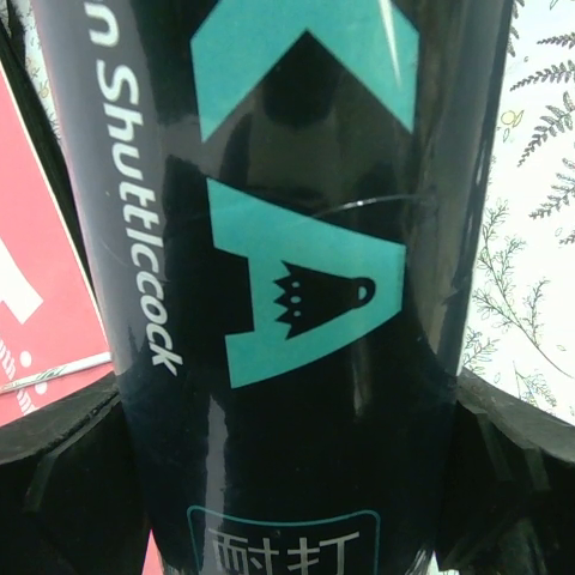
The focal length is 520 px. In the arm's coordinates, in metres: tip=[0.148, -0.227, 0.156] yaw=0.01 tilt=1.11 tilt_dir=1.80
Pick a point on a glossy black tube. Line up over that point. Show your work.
Glossy black tube: pixel (277, 131)
Spot straight below the gripper: (299, 357)
Gap right in the image ≈ 0.039 m, after correcting for the viewing angle (in raw pixels, the point is left of the landing spot)
Gap up in the image ≈ 0.019 m
Image right, in the arm's axes = (cos(yaw), sin(yaw)) = (cos(0.01), sin(0.01)) = (1.000, 0.010)
Image up, in the arm's axes = (-sin(yaw), cos(yaw)) = (-0.010, 1.000)
Move = gap right * image right + gap up * image up = 0.039 * (1.000, 0.010) + 0.019 * (-0.010, 1.000) = (0.039, 0.019) m
Target = tip + move = (0.148, -0.227) + (0.039, 0.019) = (0.187, -0.208) m
Distance to move = sqrt(0.039^2 + 0.019^2) = 0.043 m
Lined up before moving (within 0.02 m)? 0.043 >= 0.02, so no
